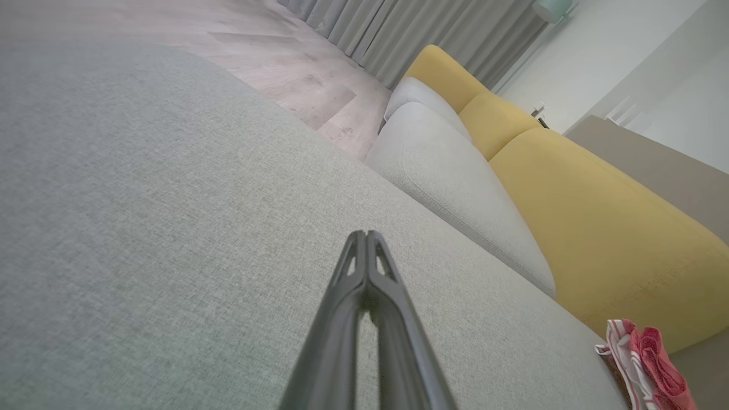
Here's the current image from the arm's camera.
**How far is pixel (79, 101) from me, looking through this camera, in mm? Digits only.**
186

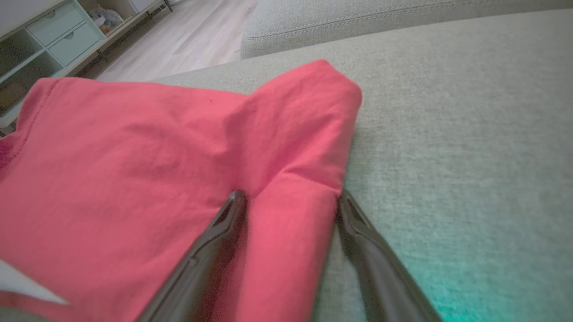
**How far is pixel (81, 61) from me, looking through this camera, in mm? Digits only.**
1539

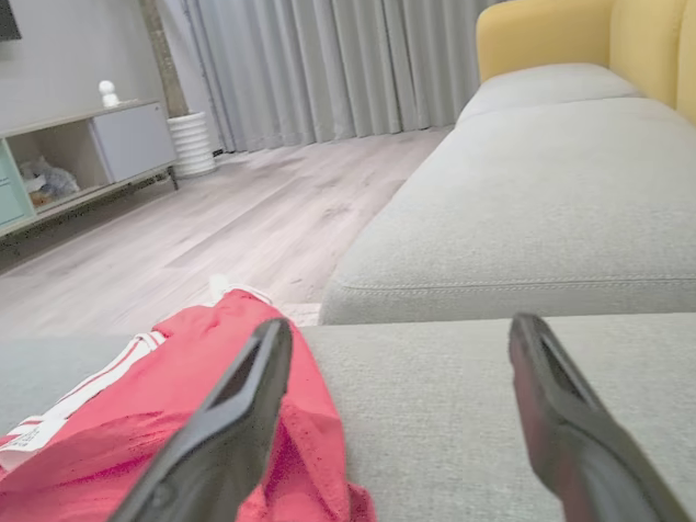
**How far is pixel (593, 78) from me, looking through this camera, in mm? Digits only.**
1811

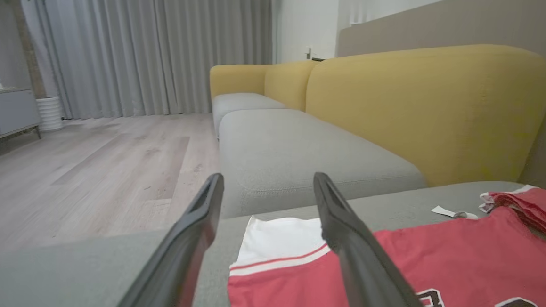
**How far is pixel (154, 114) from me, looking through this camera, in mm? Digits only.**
3275

